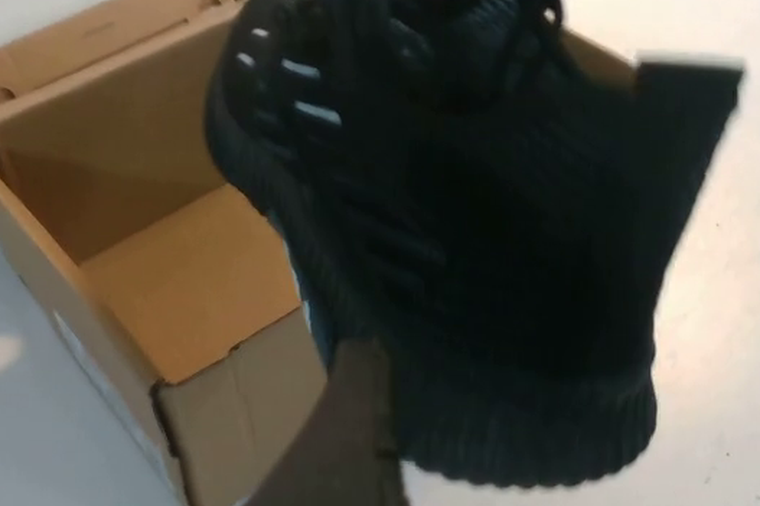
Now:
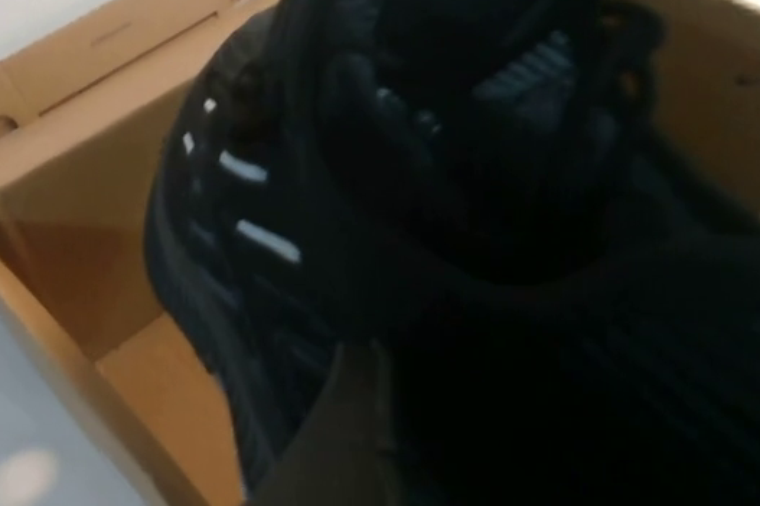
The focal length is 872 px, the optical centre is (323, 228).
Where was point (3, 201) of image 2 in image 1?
[0, 132]
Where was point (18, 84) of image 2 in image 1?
[18, 63]
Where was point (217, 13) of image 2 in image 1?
[187, 20]
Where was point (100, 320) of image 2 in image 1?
[67, 240]
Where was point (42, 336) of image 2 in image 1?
[21, 220]
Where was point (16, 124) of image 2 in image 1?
[13, 95]
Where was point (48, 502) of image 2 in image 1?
[15, 369]
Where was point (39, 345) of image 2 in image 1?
[18, 225]
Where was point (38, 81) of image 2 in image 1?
[35, 62]
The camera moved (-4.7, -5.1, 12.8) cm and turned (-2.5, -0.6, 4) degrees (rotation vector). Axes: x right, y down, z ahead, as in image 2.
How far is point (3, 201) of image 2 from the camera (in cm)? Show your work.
In image 1: (0, 132)
Lens distortion: small
Corrected for the turn = (0, 132) rotated by (2.5, 0.6, -4) degrees = (1, 116)
Parallax in y = 116 − 201 = -85 px
Pixels from centre = 116 − 228 = -112 px
Depth = (focal length × move down − pixels from centre × move ahead) ÷ parallax = (872 × (-5.1) − (-112) × 12.8) ÷ (-85) = (-4447.2 − (-1433.6)) ÷ (-85) = -3013.6 ÷ (-85) = 35.5 cm
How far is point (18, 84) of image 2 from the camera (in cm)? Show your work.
In image 1: (18, 63)
Lens distortion: small
Corrected for the turn = (18, 63) rotated by (2.5, 0.6, -4) degrees = (13, 46)
Parallax in y = 46 − 84 = -38 px
Pixels from centre = 46 − 228 = -182 px
Depth = (focal length × move down − pixels from centre × move ahead) ÷ parallax = (872 × (-5.1) − (-182) × 12.8) ÷ (-38) = (-4447.2 − (-2329.6)) ÷ (-38) = -2117.6 ÷ (-38) = 55.7 cm
